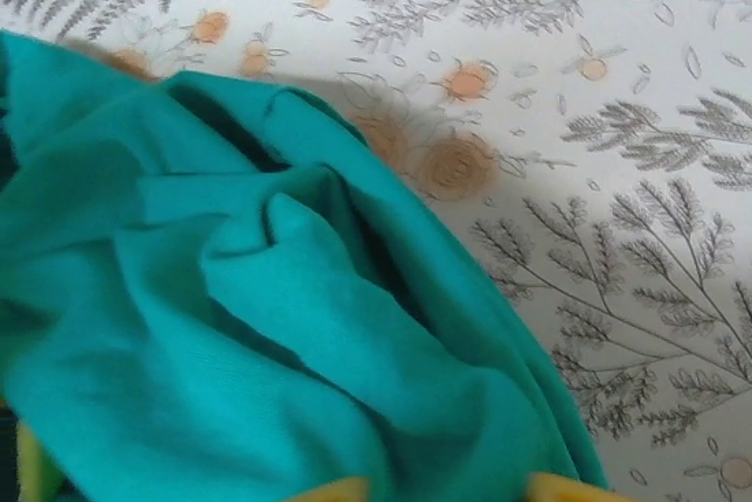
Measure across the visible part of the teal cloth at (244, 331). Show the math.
Real size: about 11.6 cm
Edge pixels: (76, 485), (405, 186)
Apparent size = sqrt((405 - 76)^2 + (485 - 186)^2) = 445 px
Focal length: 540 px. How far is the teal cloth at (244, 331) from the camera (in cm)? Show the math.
Depth = focal length * real size / apparent size = 540 * 11.6 / 445 = 14.1 cm
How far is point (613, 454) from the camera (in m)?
0.165
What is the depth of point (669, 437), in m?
0.162
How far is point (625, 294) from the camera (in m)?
0.177
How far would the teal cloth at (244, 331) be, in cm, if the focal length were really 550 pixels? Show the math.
Depth = focal length * real size / apparent size = 550 * 11.6 / 445 = 14.3 cm
